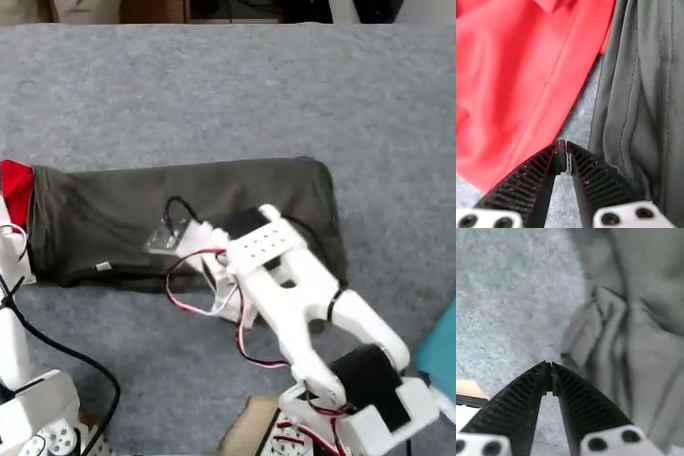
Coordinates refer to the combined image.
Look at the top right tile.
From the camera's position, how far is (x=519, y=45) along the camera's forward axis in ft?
0.338

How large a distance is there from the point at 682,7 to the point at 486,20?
0.308 ft

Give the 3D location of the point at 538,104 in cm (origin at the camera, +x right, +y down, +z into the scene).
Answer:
(-1.7, -0.5, 11.6)

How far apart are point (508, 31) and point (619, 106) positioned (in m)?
0.069

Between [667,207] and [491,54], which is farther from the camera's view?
[667,207]

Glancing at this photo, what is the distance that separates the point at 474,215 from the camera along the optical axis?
0.073m

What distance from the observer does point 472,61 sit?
10.3 centimetres

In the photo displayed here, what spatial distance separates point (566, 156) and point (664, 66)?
7.2cm

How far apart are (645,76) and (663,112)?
0.023m

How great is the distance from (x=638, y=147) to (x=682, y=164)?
0.085 ft

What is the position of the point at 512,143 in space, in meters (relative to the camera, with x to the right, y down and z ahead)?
(-0.032, 0.017, 0.122)

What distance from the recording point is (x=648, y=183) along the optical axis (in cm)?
12.3

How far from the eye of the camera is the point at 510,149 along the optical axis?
123mm

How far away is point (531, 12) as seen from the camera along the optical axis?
0.324 ft

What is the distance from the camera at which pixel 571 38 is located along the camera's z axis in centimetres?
10.7

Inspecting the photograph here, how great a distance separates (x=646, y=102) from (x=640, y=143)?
2.4cm

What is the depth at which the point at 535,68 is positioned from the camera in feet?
0.362

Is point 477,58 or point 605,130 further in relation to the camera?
point 605,130

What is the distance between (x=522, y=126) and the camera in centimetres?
12.0

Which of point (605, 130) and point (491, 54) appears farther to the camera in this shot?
point (605, 130)

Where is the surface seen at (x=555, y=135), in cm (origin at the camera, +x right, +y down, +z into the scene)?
(-0.8, 1.2, 12.2)
